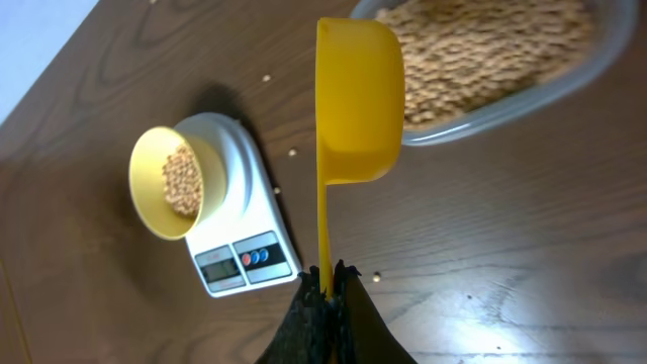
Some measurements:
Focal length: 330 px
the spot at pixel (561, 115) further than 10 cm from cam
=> Yes
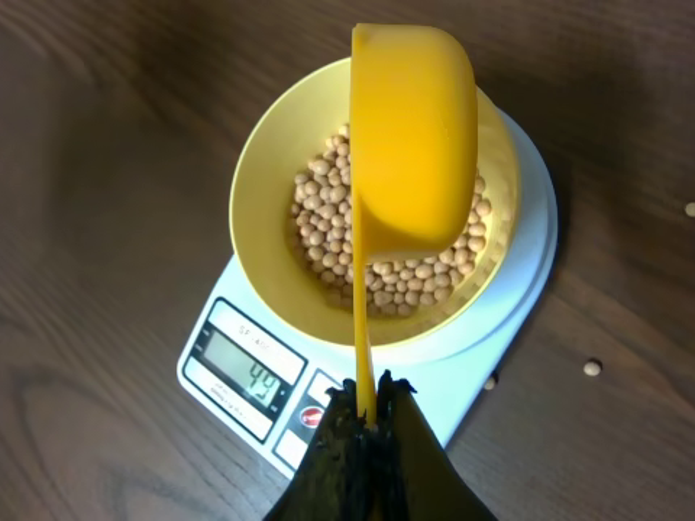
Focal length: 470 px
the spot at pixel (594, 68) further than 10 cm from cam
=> Yes
